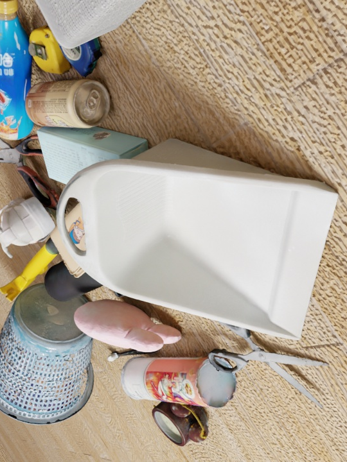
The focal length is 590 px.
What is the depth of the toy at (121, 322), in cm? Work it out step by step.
Edges: (80, 306), (178, 341)
Physical size parallel to the image plane ≈ 15.7 cm
Size in pixels = √((178 - 80)² + (341 - 306)²) = 104 px
Depth = focal length · physical size / size in pixels = 590 · 15.7 / 104 = 89.1 cm
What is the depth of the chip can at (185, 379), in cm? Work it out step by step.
Edges: (121, 373), (236, 384)
Physical size parallel to the image plane ≈ 17.4 cm
Size in pixels = √((236 - 121)² + (384 - 373)²) = 116 px
Depth = focal length · physical size / size in pixels = 590 · 17.4 / 116 = 88.5 cm
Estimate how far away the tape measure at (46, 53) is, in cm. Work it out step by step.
Edges: (34, 29), (60, 74)
Physical size parallel to the image plane ≈ 6.6 cm
Size in pixels = √((60 - 34)² + (74 - 29)²) = 52 px
Depth = focal length · physical size / size in pixels = 590 · 6.6 / 52 = 74.9 cm
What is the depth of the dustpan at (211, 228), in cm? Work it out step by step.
Edges: (61, 194), (320, 263)
Physical size parallel to the image plane ≈ 29.3 cm
Size in pixels = √((320 - 61)² + (263 - 194)²) = 268 px
Depth = focal length · physical size / size in pixels = 590 · 29.3 / 268 = 64.5 cm
